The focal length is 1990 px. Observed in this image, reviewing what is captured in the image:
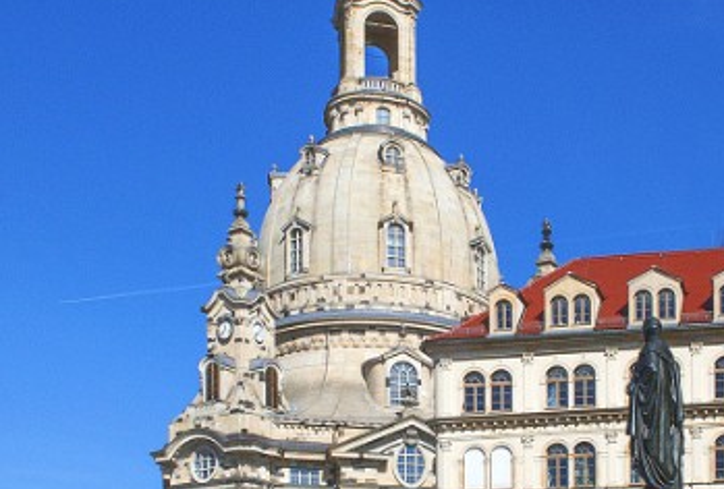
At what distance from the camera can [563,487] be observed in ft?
225

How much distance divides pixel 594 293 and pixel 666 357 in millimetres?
30270

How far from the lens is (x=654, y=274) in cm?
6875

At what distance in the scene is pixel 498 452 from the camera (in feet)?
228

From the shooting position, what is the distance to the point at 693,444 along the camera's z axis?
67.2m

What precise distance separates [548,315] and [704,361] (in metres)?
5.72

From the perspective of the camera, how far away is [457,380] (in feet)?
231

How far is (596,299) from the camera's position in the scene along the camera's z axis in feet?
227

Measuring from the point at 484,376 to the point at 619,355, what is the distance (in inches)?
196

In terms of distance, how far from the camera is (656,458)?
38.0 metres

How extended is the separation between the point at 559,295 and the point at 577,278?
1156mm

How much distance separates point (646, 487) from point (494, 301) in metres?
32.5

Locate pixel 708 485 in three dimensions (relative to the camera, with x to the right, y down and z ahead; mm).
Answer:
(11695, 8155, 66893)

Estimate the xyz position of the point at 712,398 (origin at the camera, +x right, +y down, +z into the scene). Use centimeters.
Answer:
(1185, 522, 6704)

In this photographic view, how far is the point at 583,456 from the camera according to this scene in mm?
68531

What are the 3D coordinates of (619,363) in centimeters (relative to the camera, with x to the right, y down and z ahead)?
(885, 410, 6830)

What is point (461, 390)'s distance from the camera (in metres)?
70.3

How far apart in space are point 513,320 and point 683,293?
19.8 ft
